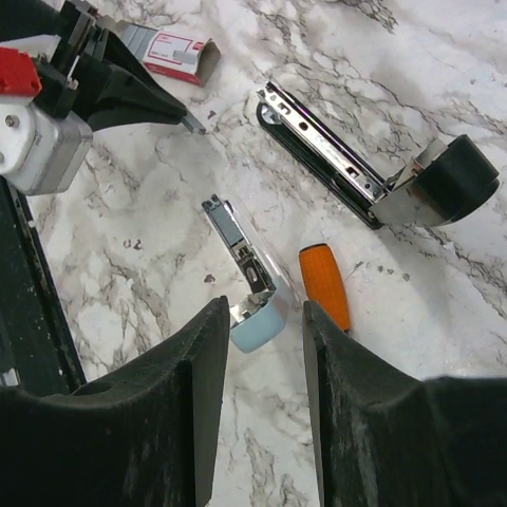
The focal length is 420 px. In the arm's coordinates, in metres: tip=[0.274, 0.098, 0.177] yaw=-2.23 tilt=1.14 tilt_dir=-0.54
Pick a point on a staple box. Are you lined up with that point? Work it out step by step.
Staple box: pixel (176, 51)
Going straight down, the gripper lands at: (332, 337)
Gap right in the image ≈ -0.128 m
Gap up in the image ≈ 0.264 m
Image right, in the arm's axes = (cos(yaw), sin(yaw)) = (cos(-2.23), sin(-2.23)) = (-0.612, -0.790)
Image up, in the arm's axes = (-sin(yaw), cos(yaw)) = (0.790, -0.612)
Move = gap right × image right + gap up × image up = -0.128 × (-0.612, -0.790) + 0.264 × (0.790, -0.612) = (0.287, -0.060) m
Goal = tip + move = (0.274, 0.098) + (0.287, -0.060) = (0.561, 0.038) m
Length of the move = √(0.287² + (-0.060)²) = 0.293 m
Lined up (within 0.02 m)? 0.293 ≥ 0.02, so no
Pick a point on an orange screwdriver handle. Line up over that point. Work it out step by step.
Orange screwdriver handle: pixel (324, 285)
Going straight down, the gripper lands at: (332, 337)
Gap right in the image ≈ 0.000 m
Gap up in the image ≈ 0.034 m
Image right, in the arm's axes = (cos(yaw), sin(yaw)) = (cos(-2.23), sin(-2.23)) = (-0.612, -0.790)
Image up, in the arm's axes = (-sin(yaw), cos(yaw)) = (0.790, -0.612)
Move = gap right × image right + gap up × image up = 0.000 × (-0.612, -0.790) + 0.034 × (0.790, -0.612) = (0.027, -0.021) m
Goal = tip + move = (0.274, 0.098) + (0.027, -0.021) = (0.301, 0.077) m
Length of the move = √(0.027² + (-0.021)²) = 0.034 m
Lined up before the move (within 0.02 m)? 0.034 ≥ 0.02, so no
